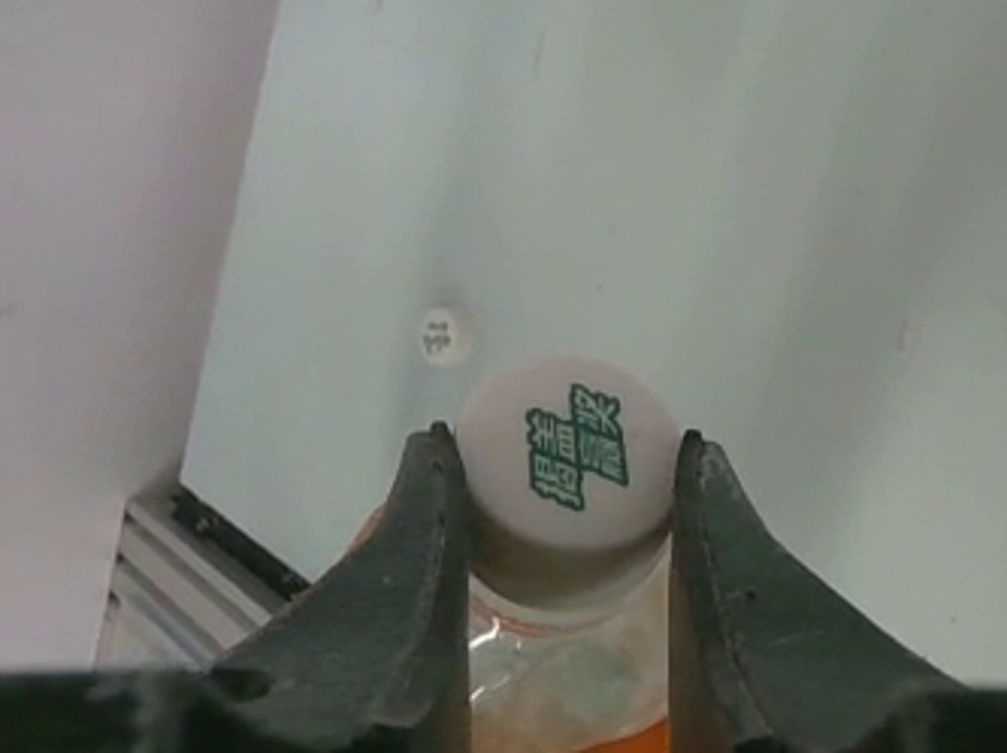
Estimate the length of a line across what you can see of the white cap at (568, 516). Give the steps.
Actual size ≈ 3.1 cm
Edge pixels: (568, 358), (568, 612)
Size in pixels = 612 − 358 = 254 px
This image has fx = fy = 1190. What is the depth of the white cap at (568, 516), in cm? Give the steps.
Depth = focal length × actual size ÷ size in pixels = 1190 × 3.1 ÷ 254 = 14.5 cm
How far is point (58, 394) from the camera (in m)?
0.771
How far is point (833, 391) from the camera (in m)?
0.455
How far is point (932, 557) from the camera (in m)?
0.423
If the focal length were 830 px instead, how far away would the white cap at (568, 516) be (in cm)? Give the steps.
Depth = focal length × actual size ÷ size in pixels = 830 × 3.1 ÷ 254 = 10.1 cm
